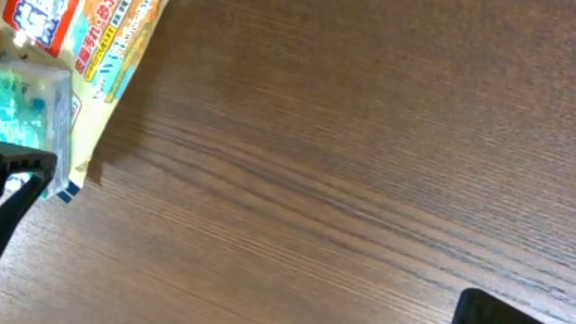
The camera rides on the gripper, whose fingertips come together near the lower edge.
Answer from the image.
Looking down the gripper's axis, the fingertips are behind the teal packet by 17.0 cm.
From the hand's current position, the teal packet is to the left.
